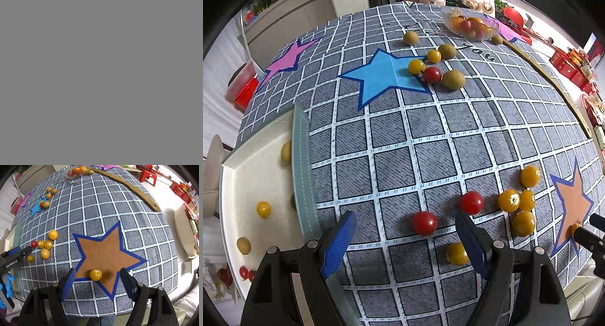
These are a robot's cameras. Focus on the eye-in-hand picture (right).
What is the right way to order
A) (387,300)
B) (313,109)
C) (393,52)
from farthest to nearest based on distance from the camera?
(393,52), (313,109), (387,300)

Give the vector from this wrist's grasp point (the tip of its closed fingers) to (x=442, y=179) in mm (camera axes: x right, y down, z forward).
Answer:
(33, -27, 6)

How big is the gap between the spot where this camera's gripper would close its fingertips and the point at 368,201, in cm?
3.3

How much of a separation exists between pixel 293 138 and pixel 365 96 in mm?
97

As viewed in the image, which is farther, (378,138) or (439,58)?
(439,58)

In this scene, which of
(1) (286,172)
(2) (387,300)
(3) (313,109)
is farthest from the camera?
(3) (313,109)

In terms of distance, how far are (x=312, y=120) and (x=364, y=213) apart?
13.2 centimetres

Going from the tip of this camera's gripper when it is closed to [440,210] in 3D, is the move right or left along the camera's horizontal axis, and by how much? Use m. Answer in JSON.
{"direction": "right", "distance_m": 0.031}

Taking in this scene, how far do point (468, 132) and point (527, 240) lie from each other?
0.440 ft

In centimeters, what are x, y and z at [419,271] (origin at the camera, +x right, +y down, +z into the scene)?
(1.2, 8.8, 11.5)

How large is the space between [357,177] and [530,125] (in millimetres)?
219

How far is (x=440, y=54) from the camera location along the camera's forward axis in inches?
6.59

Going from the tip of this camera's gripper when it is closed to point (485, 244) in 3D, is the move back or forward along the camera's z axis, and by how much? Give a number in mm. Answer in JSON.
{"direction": "back", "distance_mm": 63}

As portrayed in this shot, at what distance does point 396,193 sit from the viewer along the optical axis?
0.134m

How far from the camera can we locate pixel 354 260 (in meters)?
0.119

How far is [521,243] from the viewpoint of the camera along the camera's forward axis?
0.372 feet

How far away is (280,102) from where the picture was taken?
179 mm

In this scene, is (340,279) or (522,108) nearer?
(340,279)

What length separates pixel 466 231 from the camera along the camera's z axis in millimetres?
89

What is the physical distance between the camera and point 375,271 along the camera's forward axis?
4.56 inches

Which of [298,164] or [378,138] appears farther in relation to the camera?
[378,138]

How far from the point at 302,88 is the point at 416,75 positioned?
0.179 meters

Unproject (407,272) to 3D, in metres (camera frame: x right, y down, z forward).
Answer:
(0.002, 0.088, 0.115)

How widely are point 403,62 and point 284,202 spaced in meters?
0.236

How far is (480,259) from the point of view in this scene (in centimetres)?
6.4

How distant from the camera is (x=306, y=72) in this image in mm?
193

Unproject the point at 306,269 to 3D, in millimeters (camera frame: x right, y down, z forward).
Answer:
(-47, 46, 51)
